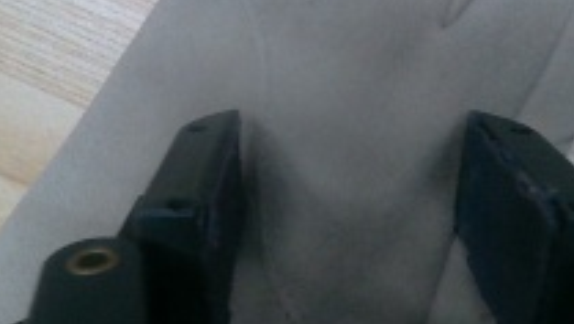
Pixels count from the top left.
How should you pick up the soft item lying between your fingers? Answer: Pinch a fold and lift gently.
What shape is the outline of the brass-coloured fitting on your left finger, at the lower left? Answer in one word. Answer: Round
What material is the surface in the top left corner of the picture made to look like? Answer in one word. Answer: Wood
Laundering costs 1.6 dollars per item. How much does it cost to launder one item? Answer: It costs 1.6 dollars to launder one item.
Determine whether the spot at pixel (113, 319) is positioned at a distance of less than 10 cm from the camera. Reply YES or NO. Answer: YES
